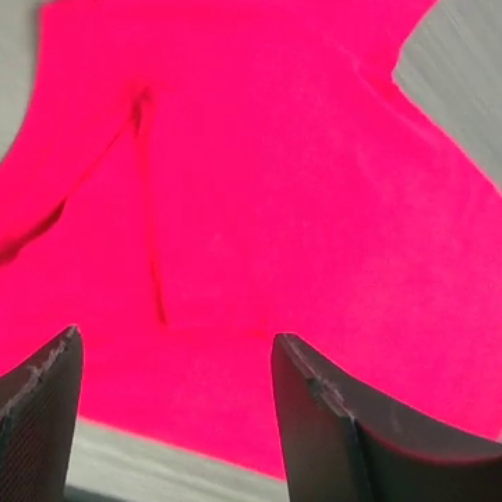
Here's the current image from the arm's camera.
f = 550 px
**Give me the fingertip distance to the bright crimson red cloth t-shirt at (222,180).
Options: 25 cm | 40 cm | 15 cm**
25 cm

